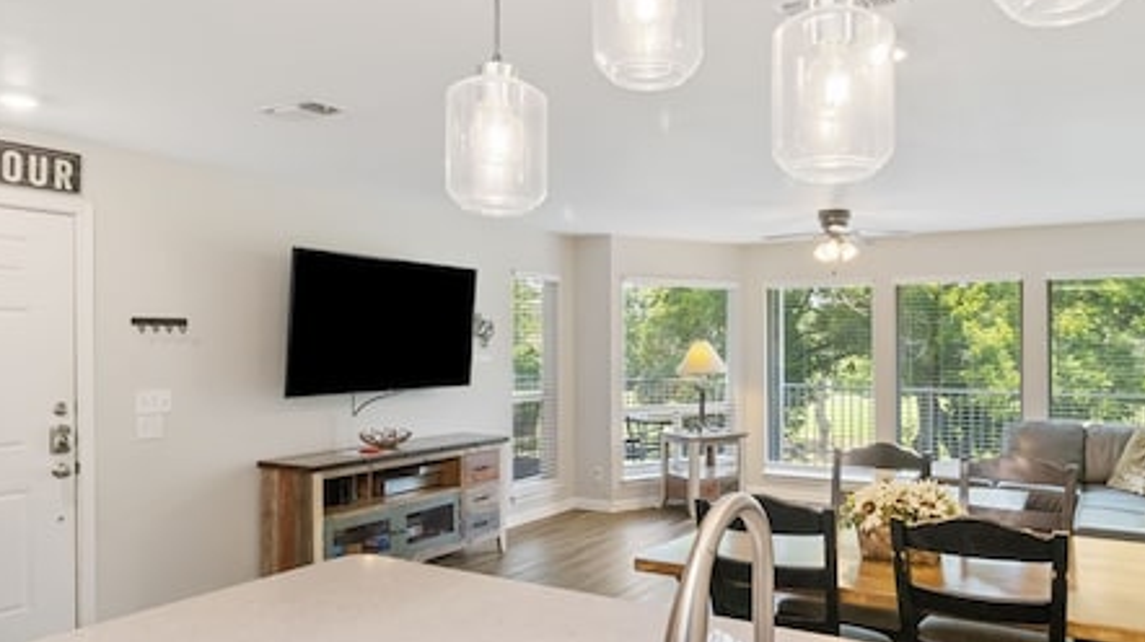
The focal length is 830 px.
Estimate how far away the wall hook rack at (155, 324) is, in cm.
428.5
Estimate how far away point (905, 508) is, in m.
2.689
